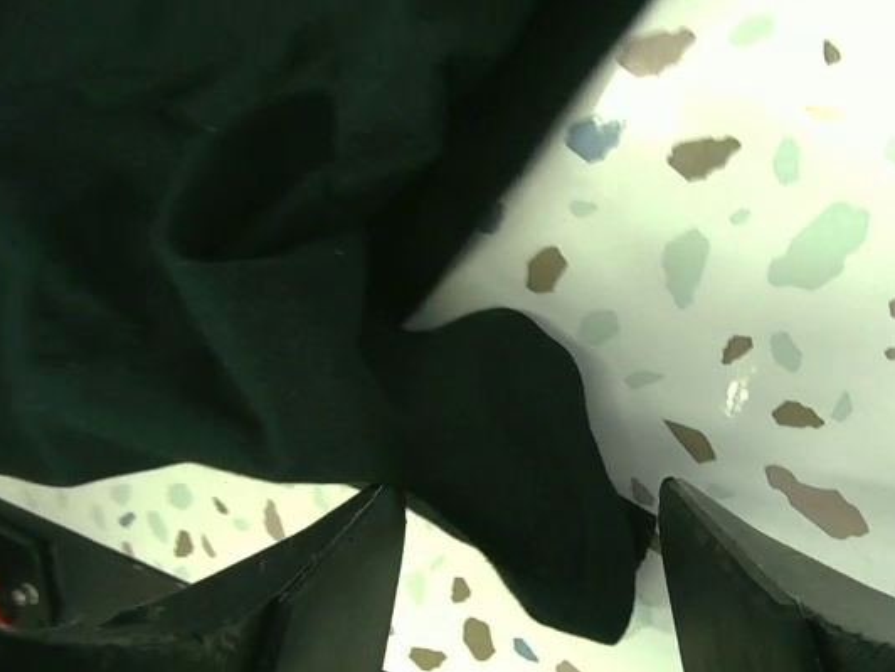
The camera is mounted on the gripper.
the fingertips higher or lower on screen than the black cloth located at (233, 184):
lower
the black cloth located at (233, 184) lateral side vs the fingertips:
left
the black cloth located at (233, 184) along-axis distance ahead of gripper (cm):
9.0
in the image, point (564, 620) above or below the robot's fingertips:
below
